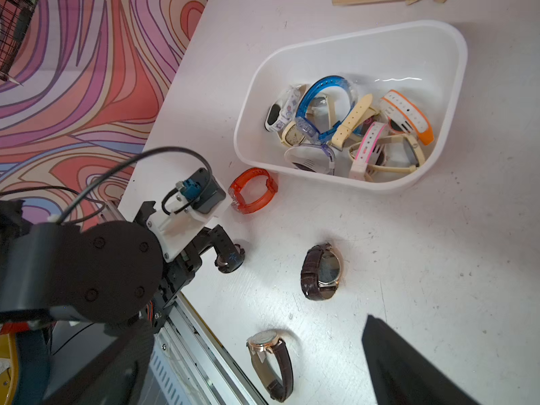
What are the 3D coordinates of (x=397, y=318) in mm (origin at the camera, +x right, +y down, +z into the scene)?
(132, 113, 243)

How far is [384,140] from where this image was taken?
0.875 ft

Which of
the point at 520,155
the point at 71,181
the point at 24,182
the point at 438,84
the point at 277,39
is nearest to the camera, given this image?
the point at 520,155

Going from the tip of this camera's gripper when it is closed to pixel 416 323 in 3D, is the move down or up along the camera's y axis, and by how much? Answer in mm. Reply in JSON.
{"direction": "down", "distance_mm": 63}

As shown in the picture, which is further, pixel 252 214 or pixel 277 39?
pixel 277 39

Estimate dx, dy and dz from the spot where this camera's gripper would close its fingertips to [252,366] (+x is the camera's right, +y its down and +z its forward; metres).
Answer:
(-0.021, 0.158, 0.213)

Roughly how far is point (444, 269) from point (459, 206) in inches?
2.46

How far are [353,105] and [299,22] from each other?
0.231 m

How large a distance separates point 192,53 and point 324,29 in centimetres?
36.1

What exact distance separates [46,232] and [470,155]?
359mm

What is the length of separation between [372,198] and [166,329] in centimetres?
39.7

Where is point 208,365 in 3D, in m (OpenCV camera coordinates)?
(-0.095, 0.232, 0.343)

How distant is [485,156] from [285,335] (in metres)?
0.291

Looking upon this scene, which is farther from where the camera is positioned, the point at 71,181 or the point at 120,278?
the point at 71,181

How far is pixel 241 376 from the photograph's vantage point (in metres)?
0.318

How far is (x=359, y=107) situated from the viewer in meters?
0.277

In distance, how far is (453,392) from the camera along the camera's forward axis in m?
0.065

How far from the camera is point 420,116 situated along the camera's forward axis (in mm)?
240

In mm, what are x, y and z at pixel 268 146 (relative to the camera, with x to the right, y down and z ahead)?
(-4, -86, 376)

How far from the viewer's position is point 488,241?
22.2cm

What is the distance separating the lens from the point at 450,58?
224 mm

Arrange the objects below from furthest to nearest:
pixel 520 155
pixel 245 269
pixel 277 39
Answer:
pixel 277 39
pixel 245 269
pixel 520 155

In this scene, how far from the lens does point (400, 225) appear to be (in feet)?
0.853

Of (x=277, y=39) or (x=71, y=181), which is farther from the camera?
(x=71, y=181)

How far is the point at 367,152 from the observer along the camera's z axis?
10.28 inches

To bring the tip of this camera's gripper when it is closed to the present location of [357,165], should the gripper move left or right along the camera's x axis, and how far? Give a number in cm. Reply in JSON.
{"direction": "right", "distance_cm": 10.3}

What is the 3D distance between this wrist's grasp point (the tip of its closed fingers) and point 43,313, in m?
0.145
